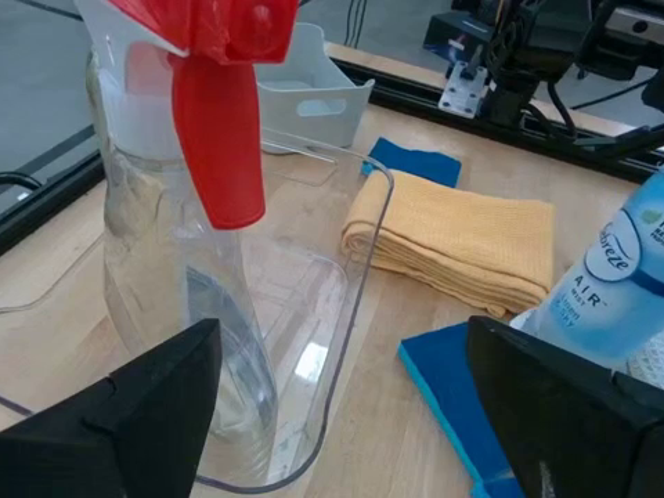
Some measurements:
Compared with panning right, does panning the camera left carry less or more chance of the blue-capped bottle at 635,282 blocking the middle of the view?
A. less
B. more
A.
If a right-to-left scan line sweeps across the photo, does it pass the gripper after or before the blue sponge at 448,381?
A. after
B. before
A.
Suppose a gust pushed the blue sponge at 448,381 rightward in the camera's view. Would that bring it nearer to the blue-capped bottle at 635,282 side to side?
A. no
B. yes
B.
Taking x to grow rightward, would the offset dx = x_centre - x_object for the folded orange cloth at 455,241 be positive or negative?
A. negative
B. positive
A.
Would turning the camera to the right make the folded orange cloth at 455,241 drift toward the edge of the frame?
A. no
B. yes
A.
